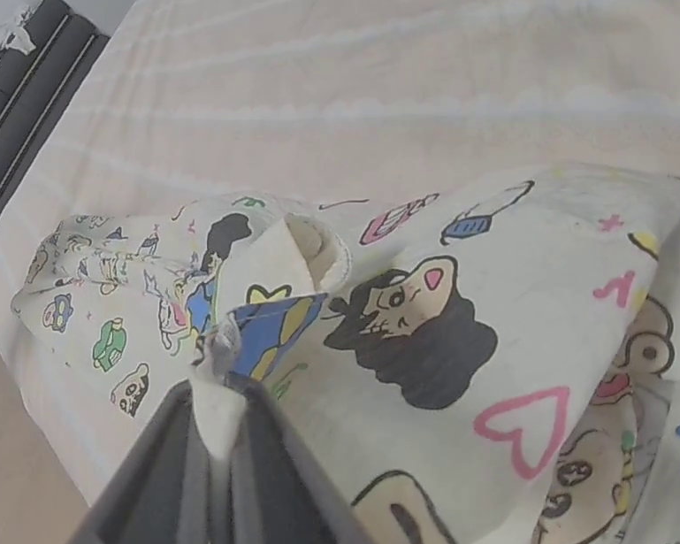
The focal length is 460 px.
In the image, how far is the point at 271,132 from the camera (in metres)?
0.362

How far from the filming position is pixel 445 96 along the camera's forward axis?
0.274 m

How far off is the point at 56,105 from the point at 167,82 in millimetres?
1860

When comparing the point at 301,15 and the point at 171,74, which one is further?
the point at 171,74

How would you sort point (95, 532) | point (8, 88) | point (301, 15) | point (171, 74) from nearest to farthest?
point (95, 532) → point (301, 15) → point (171, 74) → point (8, 88)

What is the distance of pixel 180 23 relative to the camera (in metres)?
0.601

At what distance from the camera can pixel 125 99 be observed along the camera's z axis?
1.948 ft

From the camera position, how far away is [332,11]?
1.235 feet

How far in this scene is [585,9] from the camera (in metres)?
0.232

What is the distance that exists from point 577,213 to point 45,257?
0.502 m

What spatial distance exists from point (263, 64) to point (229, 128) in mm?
76

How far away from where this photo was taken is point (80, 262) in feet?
1.356

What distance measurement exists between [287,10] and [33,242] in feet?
1.658

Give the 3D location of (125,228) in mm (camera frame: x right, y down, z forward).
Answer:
(-210, -36, 421)

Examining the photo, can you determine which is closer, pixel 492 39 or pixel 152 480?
pixel 152 480

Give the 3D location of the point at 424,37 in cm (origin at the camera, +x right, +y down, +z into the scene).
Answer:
(6.6, -15.8, 30.1)

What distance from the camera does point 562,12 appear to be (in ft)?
0.789

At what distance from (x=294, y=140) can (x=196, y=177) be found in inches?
4.49

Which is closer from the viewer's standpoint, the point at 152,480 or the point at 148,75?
the point at 152,480

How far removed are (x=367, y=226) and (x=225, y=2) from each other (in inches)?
18.60

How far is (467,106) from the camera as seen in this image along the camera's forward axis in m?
0.261

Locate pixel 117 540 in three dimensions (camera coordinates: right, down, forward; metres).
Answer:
(-0.025, 0.036, 0.052)

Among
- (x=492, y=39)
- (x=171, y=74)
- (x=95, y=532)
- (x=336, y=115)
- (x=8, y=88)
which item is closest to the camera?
(x=95, y=532)
